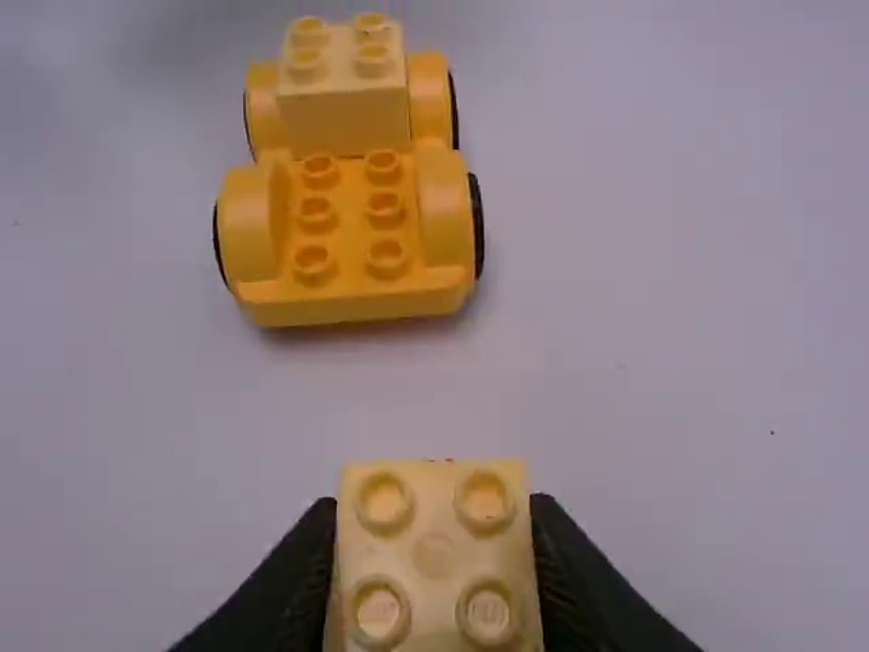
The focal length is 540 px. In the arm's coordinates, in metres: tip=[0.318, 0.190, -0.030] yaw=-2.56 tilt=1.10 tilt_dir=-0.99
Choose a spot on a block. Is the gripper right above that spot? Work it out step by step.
Block: pixel (432, 549)
Spot straight below the gripper: (440, 527)
Offset right in the image: about -0.002 m
Offset up in the image: about -0.006 m
Image right, in the arm's axes = (cos(yaw), sin(yaw)) = (cos(-2.56), sin(-2.56)) = (-0.836, -0.549)
Image up, in the arm's axes = (-sin(yaw), cos(yaw)) = (0.549, -0.836)
Move = offset right * image right + offset up * image up = -0.002 * (-0.836, -0.549) + (-0.006) * (0.549, -0.836) = (-0.002, 0.006) m
New position = tip + move = (0.318, 0.190) + (-0.002, 0.006) = (0.316, 0.196) m
Length of the move = sqrt((-0.002)^2 + 0.006^2) = 0.006 m
Lined up (within 0.02 m)? 0.006 < 0.02, so yes
